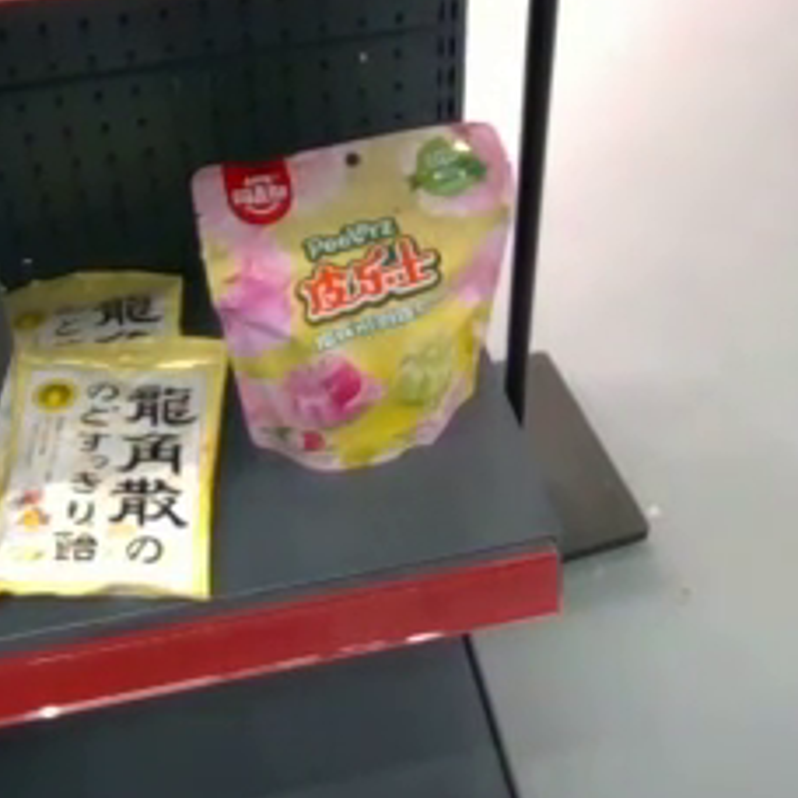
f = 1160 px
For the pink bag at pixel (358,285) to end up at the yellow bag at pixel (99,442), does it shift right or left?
Left
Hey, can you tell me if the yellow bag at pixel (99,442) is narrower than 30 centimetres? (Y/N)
Y
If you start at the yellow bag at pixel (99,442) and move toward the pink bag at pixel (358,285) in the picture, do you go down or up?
Up
